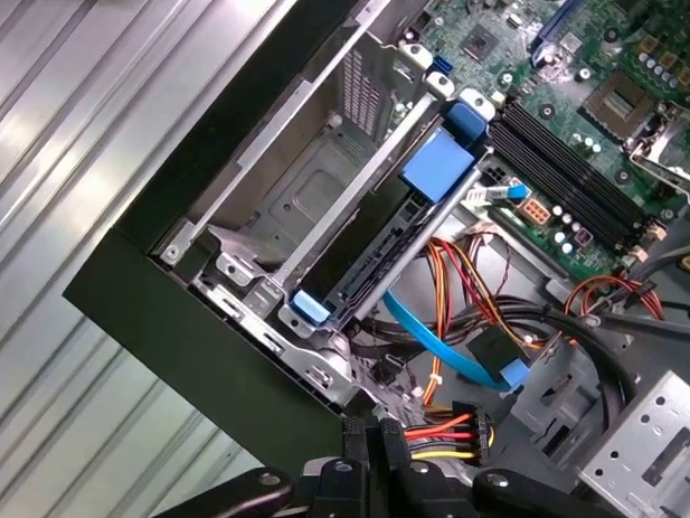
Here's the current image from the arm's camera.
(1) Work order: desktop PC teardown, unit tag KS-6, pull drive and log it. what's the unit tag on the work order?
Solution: KS-6
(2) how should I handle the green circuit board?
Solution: by its edges, while grounded
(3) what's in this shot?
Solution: An open black desktop computer case on a ridged metal surface, showing a drive bay, cables and a green motherboard, with a black gripper at the bottom edge.
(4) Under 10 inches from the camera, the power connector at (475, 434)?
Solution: yes
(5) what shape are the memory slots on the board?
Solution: long, narrow and straight
